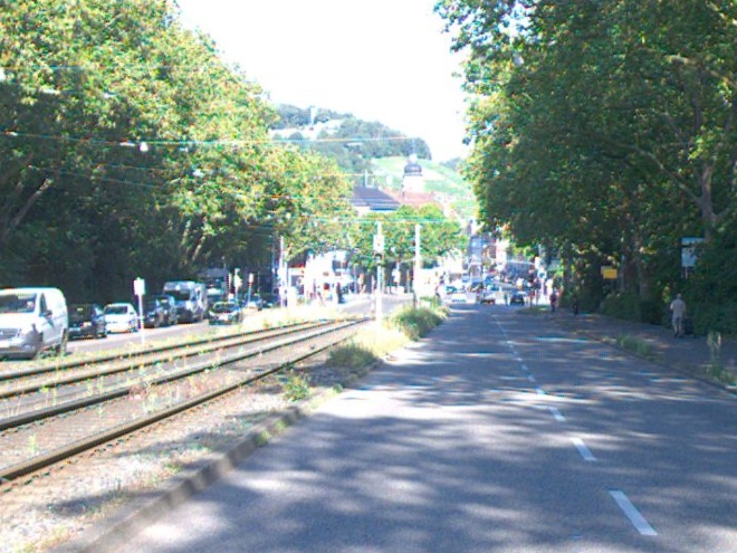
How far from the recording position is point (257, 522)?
42.3 feet

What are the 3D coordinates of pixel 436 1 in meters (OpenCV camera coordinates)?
(2.00, -7.65, 52.88)

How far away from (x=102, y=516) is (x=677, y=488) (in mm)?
5637

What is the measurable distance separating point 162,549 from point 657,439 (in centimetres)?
1083

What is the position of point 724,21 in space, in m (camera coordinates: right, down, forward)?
(10.56, -7.21, 53.01)

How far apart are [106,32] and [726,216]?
2761 centimetres

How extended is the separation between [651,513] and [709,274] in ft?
191

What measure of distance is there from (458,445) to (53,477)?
18.4 ft

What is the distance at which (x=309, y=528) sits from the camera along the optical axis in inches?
496

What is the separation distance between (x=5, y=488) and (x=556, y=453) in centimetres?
708

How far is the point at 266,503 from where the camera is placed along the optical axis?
1414cm

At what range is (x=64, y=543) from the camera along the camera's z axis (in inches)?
413

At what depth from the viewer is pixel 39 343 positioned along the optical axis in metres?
49.9

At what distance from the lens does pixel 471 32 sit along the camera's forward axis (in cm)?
5731

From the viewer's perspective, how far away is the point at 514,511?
13.7 metres

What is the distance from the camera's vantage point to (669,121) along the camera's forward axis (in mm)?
77435

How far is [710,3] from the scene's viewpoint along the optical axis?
5421 cm

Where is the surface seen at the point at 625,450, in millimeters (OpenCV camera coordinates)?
(2828, 1825, 19638)
